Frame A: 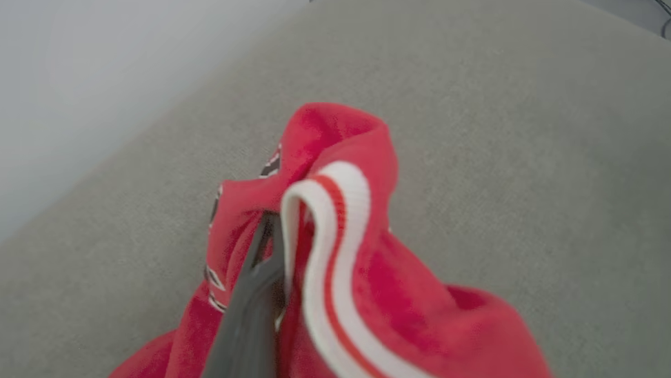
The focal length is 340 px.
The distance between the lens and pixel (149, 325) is 0.253 meters.
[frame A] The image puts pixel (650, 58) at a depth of 0.389 meters.
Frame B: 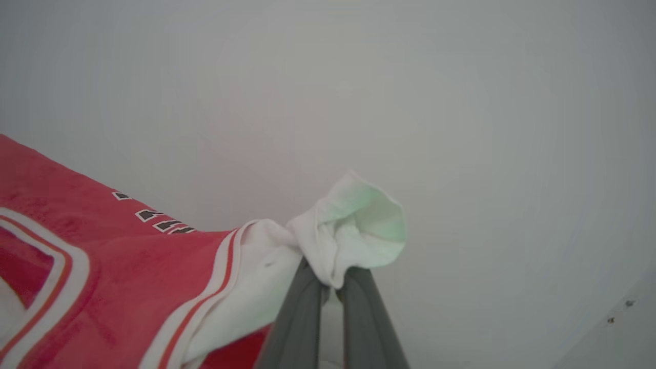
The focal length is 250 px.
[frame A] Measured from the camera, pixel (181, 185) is 0.316 meters away.
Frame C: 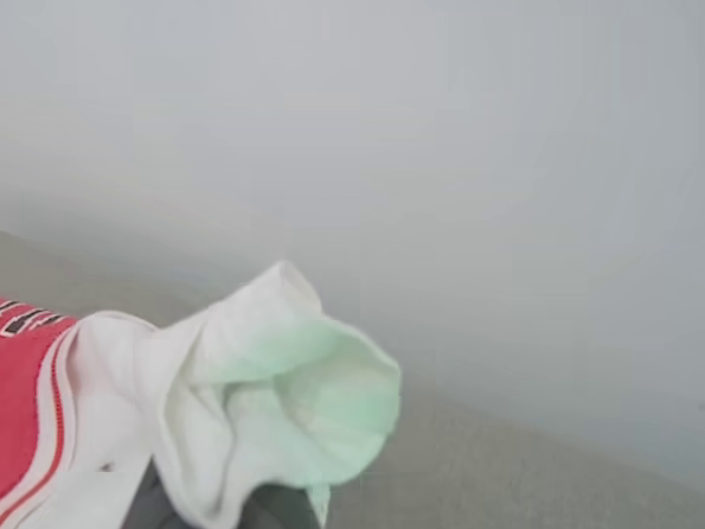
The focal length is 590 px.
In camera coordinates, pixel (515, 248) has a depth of 0.557 meters.
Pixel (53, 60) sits 0.566 meters from the camera.
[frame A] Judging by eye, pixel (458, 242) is 0.285 meters from the camera.
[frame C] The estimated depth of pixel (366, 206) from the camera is 0.573 meters.
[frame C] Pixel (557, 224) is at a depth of 0.531 meters.
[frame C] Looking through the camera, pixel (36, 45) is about 0.559 meters away.
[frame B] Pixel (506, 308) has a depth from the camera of 0.349 meters.
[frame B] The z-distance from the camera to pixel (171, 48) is 0.317 meters.
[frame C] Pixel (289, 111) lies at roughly 0.531 meters from the camera.
